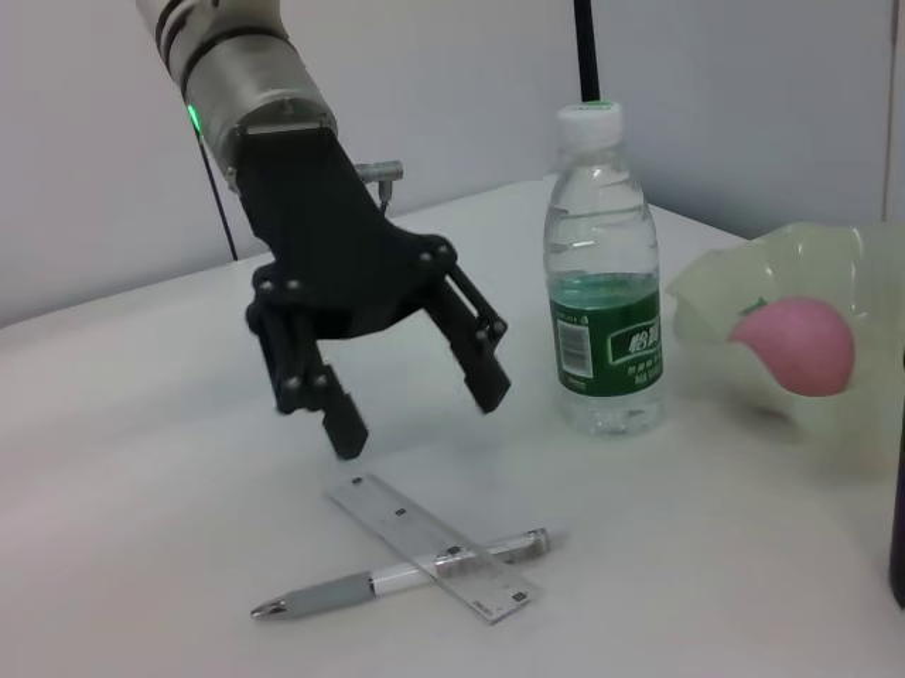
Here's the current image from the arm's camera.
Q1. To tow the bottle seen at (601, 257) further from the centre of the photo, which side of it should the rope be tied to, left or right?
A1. right

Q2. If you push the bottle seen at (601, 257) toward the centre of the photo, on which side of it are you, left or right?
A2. right

